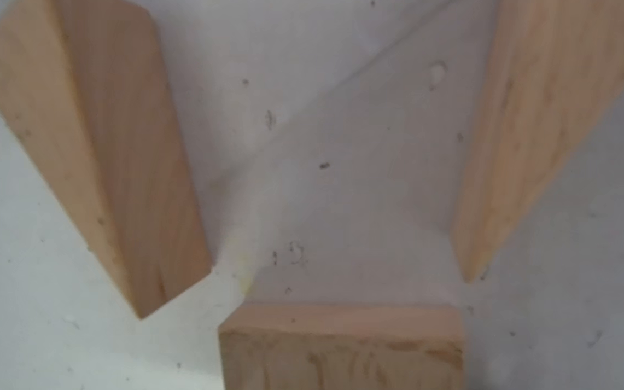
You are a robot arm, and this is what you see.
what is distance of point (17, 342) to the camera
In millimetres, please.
131 millimetres.
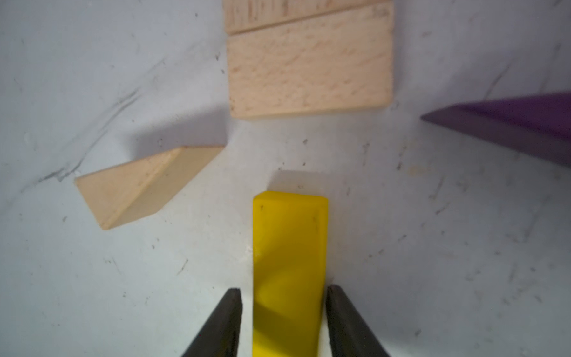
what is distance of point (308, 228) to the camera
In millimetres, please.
81 millimetres.
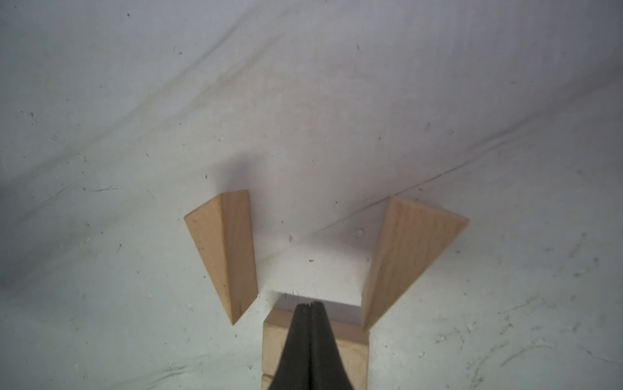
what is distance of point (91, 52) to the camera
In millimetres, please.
165 millimetres.
